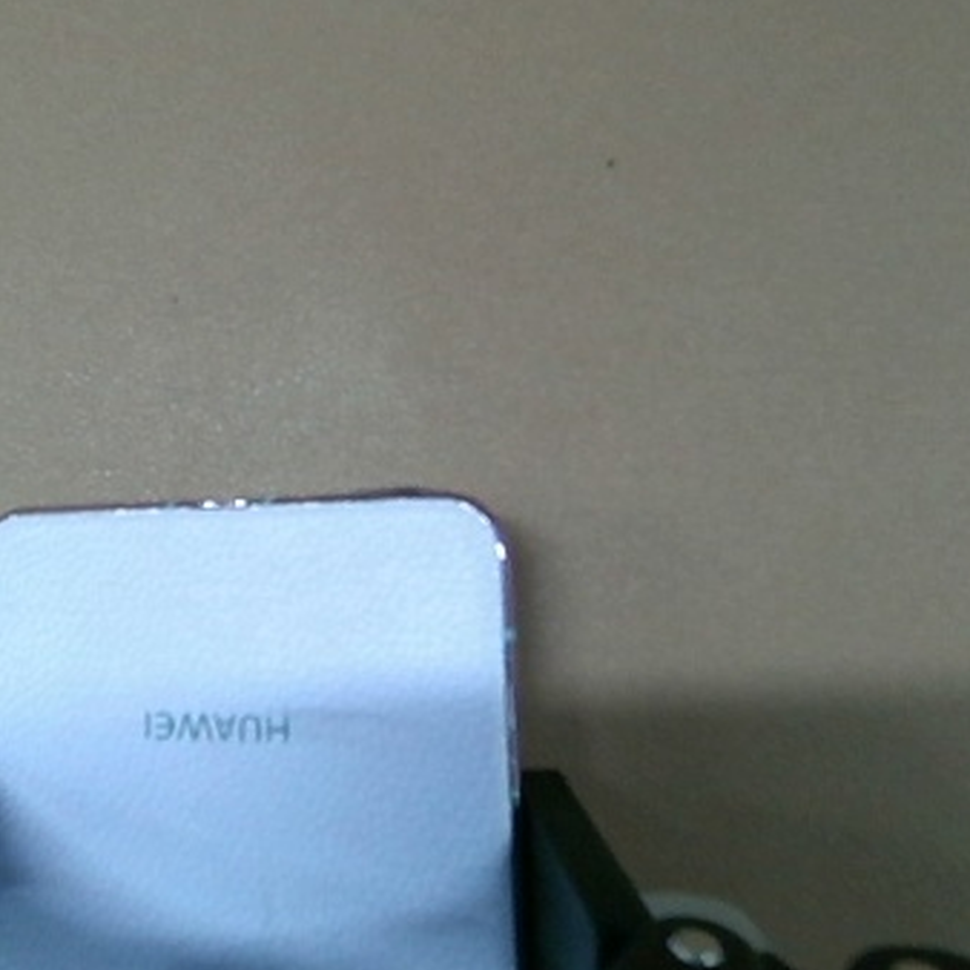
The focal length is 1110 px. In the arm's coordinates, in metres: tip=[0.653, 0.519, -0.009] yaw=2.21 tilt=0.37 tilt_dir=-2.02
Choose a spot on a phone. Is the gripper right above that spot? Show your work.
Phone: at (236, 698)
Going straight down, the gripper lands at: (249, 804)
Offset right in the image ~ 0.005 m
Offset up in the image ~ 0.016 m
Image right, in the arm's axes = (cos(yaw), sin(yaw)) = (cos(2.21), sin(2.21)) = (-0.597, 0.803)
Image up, in the arm's axes = (-sin(yaw), cos(yaw)) = (-0.803, -0.597)
Move = offset right * image right + offset up * image up = 0.005 * (-0.597, 0.803) + 0.016 * (-0.803, -0.597) = (-0.016, -0.006) m
Target = tip + move = (0.653, 0.519) + (-0.016, -0.006) = (0.637, 0.513) m
Length of the move = sqrt((-0.016)**2 + (-0.006)**2) = 0.017 m
Lined up (within 0.02 m)? 0.017 < 0.02, so yes
